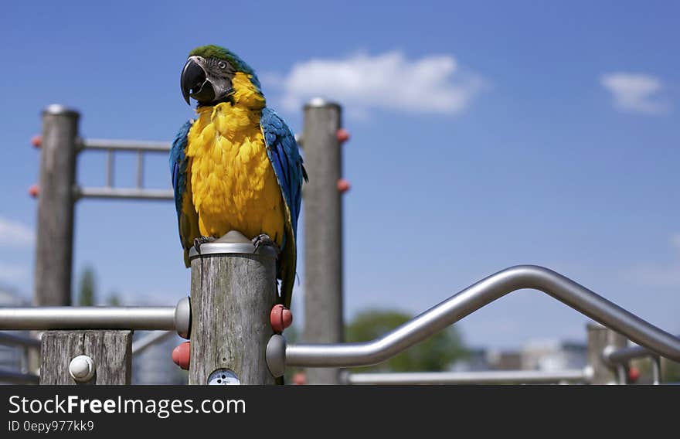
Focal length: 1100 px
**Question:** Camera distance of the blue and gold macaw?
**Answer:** 1.73 m.

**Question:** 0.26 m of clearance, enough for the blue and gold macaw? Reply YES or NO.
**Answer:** YES.

